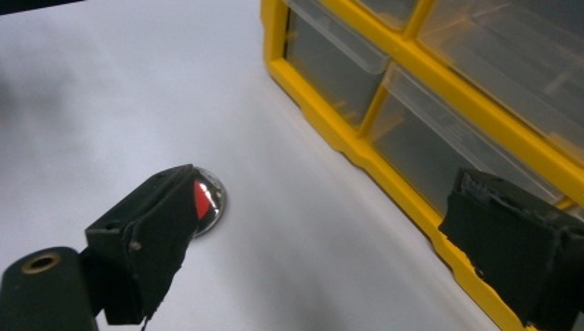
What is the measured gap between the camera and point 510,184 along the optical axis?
0.079 m

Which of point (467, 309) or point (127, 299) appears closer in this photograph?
point (127, 299)

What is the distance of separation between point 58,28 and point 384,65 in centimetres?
36.2

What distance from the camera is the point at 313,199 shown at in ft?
0.831

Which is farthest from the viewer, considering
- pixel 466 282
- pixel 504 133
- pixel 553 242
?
pixel 466 282

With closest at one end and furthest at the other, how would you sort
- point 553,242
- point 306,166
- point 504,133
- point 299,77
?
point 553,242 → point 504,133 → point 306,166 → point 299,77

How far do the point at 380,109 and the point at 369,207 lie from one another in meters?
0.083

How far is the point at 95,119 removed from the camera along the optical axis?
27.1 cm

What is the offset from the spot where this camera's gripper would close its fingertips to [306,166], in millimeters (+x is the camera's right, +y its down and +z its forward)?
(5, -5, 158)

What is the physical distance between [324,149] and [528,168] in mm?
159

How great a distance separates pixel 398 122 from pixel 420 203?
6.7 centimetres

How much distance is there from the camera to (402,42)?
0.601ft

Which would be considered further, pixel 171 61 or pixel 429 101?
pixel 171 61

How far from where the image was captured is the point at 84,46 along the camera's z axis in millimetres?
323

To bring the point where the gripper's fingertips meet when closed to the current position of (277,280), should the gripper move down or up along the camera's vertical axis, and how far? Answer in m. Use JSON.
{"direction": "down", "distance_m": 0.076}

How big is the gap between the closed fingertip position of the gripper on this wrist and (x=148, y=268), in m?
0.064

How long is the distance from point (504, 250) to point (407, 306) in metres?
0.168

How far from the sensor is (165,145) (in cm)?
26.5

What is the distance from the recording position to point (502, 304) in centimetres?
20.2

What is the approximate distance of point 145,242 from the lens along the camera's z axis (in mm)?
65

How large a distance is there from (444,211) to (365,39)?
0.137 m

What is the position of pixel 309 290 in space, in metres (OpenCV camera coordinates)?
(0.013, 0.089, 0.213)

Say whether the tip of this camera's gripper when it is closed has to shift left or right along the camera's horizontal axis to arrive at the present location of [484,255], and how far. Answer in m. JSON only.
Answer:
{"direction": "right", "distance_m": 0.041}

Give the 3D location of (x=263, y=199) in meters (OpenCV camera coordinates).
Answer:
(-0.023, 0.028, 0.248)

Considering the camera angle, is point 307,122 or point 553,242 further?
point 307,122

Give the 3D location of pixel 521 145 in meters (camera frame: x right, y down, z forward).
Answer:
(0.118, -0.010, 0.152)

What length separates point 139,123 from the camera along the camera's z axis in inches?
10.80
